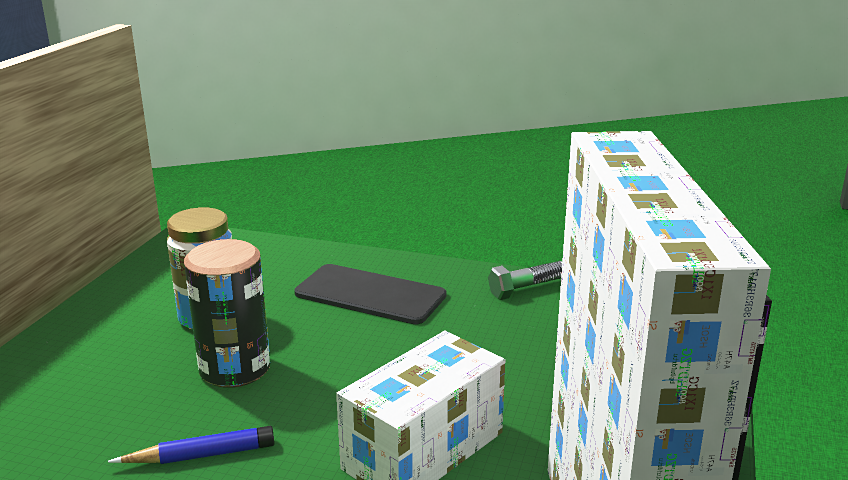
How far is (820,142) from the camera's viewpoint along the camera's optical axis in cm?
335.0

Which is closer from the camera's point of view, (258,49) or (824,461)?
(824,461)

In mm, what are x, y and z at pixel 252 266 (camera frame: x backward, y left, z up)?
(-759, 149, -23)

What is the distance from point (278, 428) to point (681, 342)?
42.6 centimetres

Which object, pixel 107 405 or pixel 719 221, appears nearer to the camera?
pixel 719 221

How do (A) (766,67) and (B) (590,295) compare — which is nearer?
(B) (590,295)

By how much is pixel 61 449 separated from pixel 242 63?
2.502 meters

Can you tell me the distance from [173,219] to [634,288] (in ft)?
1.816

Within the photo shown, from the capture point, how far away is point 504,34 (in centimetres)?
331.3

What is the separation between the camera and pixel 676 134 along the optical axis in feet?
11.298

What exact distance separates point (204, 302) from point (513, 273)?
0.342m

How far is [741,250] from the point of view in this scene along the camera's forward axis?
0.411m

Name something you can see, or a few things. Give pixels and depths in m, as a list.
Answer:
- marker [202, 446]: 0.699 m
- box [650, 320]: 0.405 m

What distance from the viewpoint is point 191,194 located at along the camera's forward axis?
2.898m

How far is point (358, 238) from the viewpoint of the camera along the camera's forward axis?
2.583 m

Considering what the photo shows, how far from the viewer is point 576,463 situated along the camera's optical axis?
1.898 feet

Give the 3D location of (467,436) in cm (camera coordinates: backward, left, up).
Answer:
(-69.5, -3.5, -15.6)

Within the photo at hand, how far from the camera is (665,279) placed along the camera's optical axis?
1.300 feet
